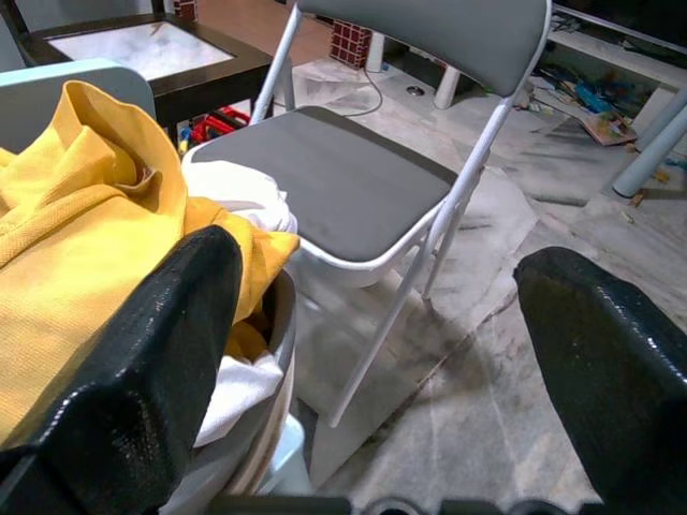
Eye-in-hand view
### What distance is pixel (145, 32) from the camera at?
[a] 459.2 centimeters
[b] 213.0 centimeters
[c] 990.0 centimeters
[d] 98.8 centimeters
d

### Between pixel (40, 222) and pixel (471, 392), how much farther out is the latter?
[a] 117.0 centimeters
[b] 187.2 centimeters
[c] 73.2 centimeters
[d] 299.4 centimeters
c

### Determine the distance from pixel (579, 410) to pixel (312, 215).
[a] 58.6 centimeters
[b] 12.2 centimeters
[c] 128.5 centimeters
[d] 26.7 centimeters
a

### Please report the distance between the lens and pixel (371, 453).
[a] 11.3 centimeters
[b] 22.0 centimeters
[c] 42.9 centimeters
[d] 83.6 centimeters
d

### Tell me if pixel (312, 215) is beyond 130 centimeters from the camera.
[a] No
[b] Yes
a

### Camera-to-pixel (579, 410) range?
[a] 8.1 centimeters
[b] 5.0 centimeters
a

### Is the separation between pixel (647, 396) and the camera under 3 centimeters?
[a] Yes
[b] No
b

